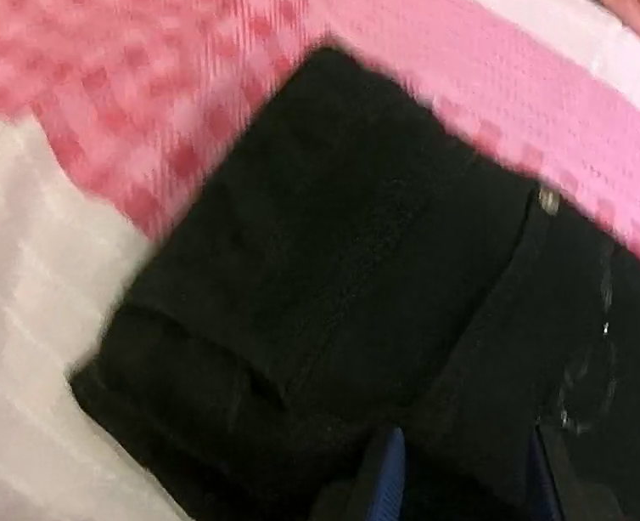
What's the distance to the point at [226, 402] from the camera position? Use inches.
5.2
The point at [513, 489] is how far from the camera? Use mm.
133
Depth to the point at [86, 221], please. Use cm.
17.7
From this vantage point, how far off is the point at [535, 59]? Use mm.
314
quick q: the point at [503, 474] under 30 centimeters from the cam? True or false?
true
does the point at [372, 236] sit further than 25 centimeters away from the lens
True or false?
false
